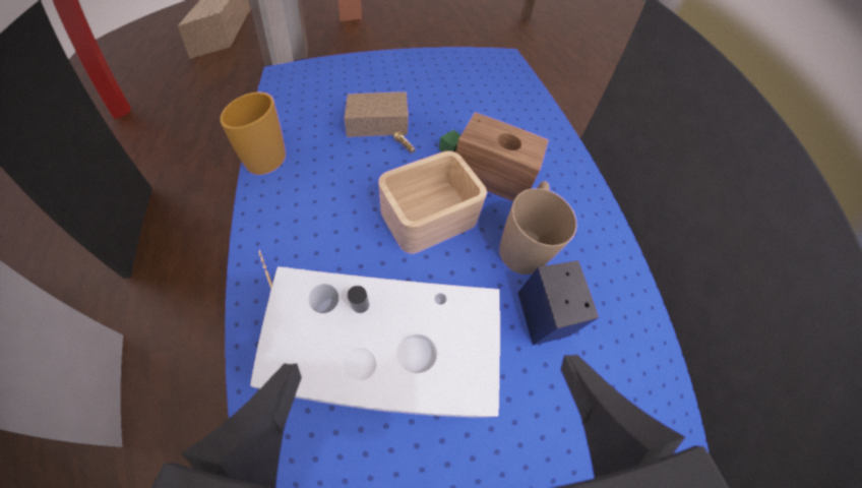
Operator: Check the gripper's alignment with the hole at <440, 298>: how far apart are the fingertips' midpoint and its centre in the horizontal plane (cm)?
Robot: 9.5
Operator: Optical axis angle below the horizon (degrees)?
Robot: 60
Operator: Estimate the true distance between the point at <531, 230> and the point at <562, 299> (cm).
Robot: 13.0
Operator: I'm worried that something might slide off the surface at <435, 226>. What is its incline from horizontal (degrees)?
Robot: 90
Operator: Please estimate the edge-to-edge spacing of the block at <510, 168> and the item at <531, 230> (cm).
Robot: 0.6
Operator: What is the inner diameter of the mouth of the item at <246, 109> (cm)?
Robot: 6.9
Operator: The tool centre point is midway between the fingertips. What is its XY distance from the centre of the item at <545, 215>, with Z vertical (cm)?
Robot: 22.0
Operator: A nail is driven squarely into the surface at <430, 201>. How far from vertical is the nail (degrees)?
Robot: 0
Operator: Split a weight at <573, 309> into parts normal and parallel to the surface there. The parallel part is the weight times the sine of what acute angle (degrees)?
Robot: 1
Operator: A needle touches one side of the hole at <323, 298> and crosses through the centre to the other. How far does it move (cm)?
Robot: 3.0
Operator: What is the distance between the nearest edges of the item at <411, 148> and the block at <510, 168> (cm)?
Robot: 6.2
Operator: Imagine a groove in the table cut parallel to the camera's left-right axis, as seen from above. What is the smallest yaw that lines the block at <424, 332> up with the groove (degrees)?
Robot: 4
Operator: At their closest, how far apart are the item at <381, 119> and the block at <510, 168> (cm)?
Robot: 9.0
